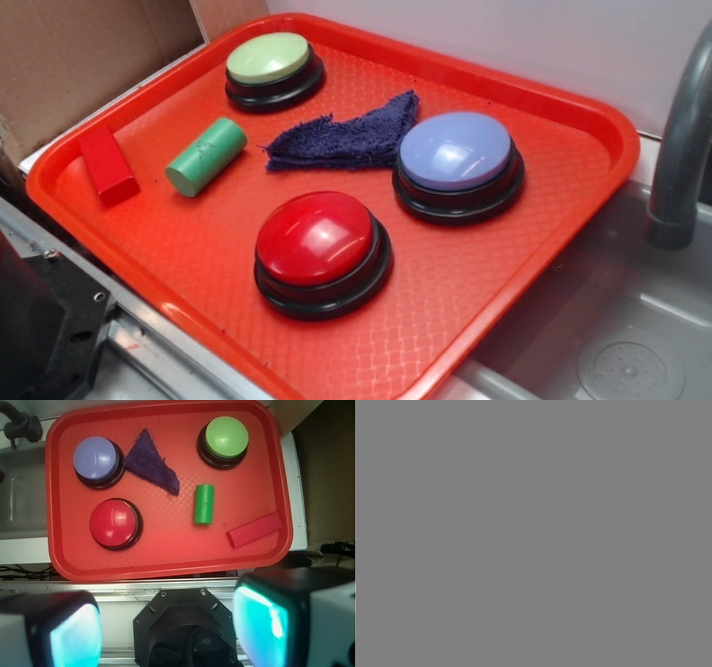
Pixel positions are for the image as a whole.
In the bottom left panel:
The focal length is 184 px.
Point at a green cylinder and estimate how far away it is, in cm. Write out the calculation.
Location: (204, 504)
Edge pixels: (203, 524), (205, 484)
Span in pixels = sqrt((205 - 203)^2 + (524 - 484)^2) = 40 px
Real span ≈ 6.2 cm
Distance = focal length * real span / span in pixels = 184 * 6.2 / 40 = 28.5 cm
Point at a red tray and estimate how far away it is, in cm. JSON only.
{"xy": [166, 555], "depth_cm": 30.4}
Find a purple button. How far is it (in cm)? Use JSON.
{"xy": [96, 460], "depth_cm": 27.9}
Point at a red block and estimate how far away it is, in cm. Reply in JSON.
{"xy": [254, 529], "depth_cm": 30.0}
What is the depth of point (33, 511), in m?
0.309
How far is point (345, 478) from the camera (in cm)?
24.4
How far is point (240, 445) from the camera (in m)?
0.284
